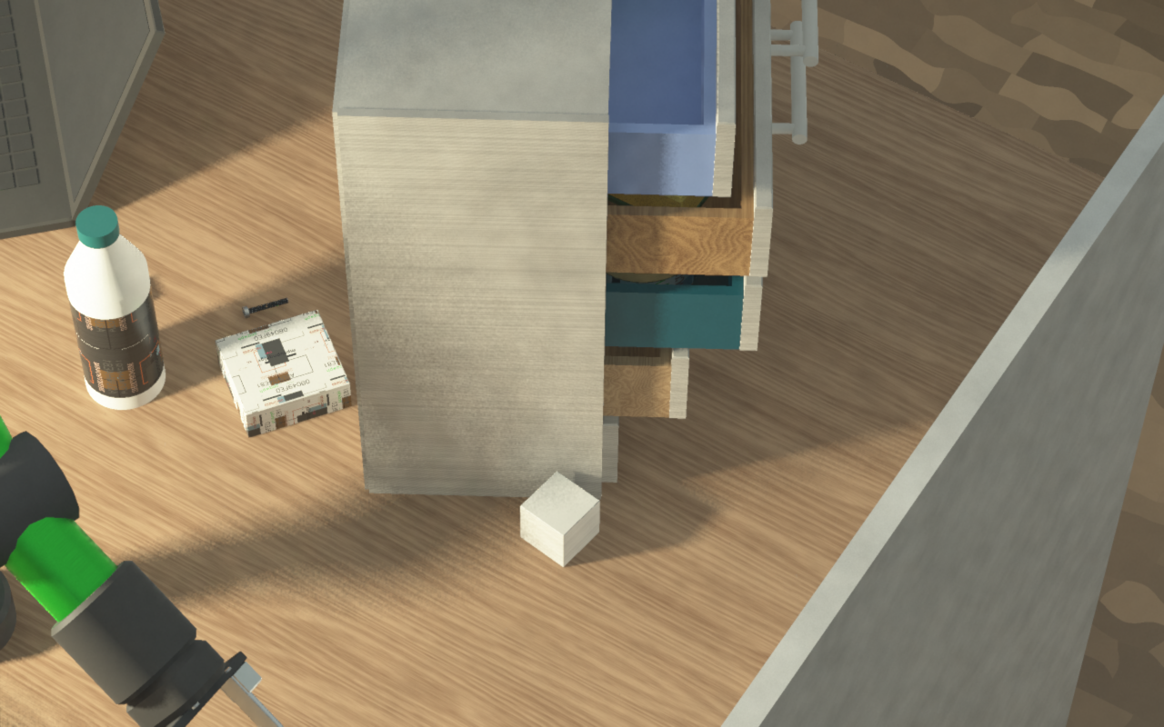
[request] The cube located at (559, 519) closer than 1 m to the lens? Answer in JSON.
[reply] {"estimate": false}
[request] How far off is the box located at (283, 373) from whoever took this picture, in meters? Answer in JSON.
[reply] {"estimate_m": 2.33}
[request] I want to know how far the box located at (283, 373) is from the cube located at (559, 519). Give it in meters. Answer in JSON.
[reply] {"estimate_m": 0.25}
[request] Okay, how far behind the spot at (77, 601) does the bolt located at (263, 307) sit, in meters? Answer in JSON.
[reply] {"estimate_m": 0.67}
[request] How far apart, point to point, are the bolt located at (263, 307) and the spot at (239, 167), in meters? Answer in JSON.
[reply] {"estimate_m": 0.15}
